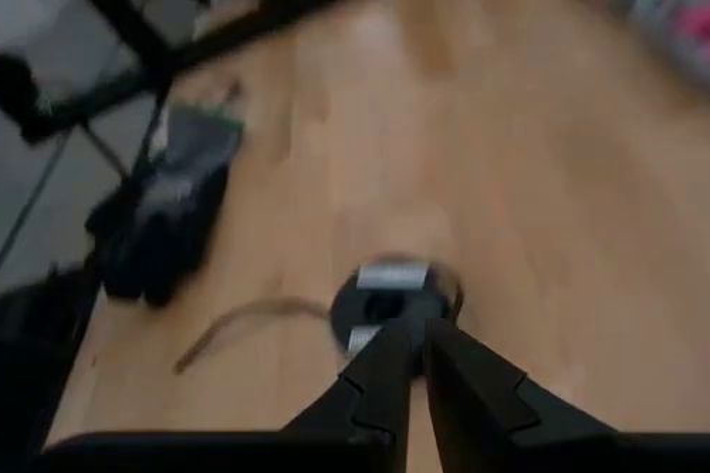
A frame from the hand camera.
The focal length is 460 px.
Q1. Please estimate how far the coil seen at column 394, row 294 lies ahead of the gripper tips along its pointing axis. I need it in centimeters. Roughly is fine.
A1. 14 centimeters

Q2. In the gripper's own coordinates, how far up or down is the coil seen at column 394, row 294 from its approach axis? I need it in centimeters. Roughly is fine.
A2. 6 centimeters down

